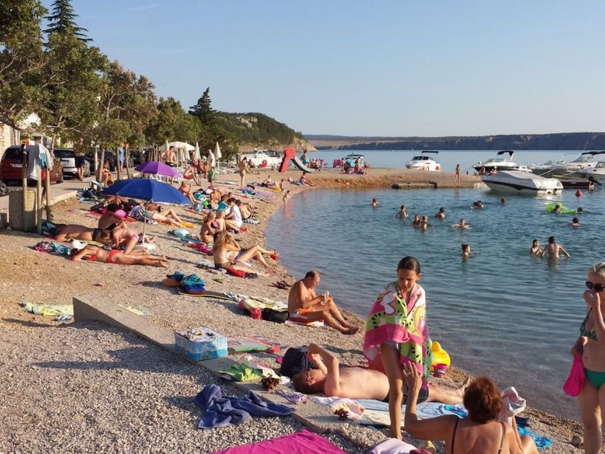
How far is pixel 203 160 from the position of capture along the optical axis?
4701cm

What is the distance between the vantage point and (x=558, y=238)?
2662cm

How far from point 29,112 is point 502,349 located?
9402mm

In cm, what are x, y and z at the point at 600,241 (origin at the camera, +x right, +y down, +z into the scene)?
(1165, 58, 2539)

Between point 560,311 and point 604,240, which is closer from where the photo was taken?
point 560,311

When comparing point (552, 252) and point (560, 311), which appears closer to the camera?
point (560, 311)

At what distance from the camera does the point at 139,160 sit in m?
47.2

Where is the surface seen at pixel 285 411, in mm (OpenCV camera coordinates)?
(-144, 1574, 5573)

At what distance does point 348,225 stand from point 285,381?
77.9 feet

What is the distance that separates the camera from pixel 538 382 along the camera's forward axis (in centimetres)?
941

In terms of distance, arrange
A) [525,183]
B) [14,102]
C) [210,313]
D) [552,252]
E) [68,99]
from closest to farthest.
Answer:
[210,313] < [14,102] < [68,99] < [552,252] < [525,183]

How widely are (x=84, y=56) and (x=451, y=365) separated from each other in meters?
11.9

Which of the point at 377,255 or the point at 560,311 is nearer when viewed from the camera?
the point at 560,311

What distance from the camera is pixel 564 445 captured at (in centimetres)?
692

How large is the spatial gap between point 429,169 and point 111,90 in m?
43.8

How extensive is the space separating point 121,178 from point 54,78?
1789cm

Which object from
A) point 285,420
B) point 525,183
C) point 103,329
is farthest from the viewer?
point 525,183

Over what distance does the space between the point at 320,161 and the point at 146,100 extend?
1463 inches

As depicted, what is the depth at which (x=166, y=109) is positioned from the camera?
134ft

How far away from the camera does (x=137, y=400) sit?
581cm

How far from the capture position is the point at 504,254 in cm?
2211

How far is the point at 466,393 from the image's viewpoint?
4.43 meters

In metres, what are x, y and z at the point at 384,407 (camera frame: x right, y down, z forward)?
(0.79, 1.73, 6.28)
